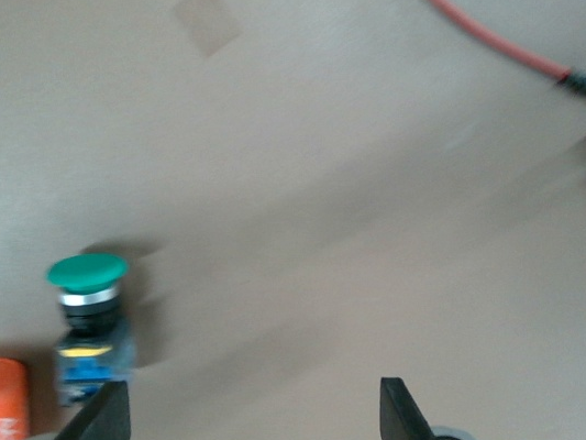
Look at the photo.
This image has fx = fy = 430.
sensor-to-pixel (531, 80) distance:
244mm
pixel (485, 431) depth from viewpoint:
298mm
deeper object, pixel (434, 426) vs pixel (135, 304):
Pixel (434, 426)
pixel (255, 259) depth estimate:
251mm
distance camera to pixel (262, 306):
258mm
pixel (531, 80) → pixel (485, 431) length:
234mm
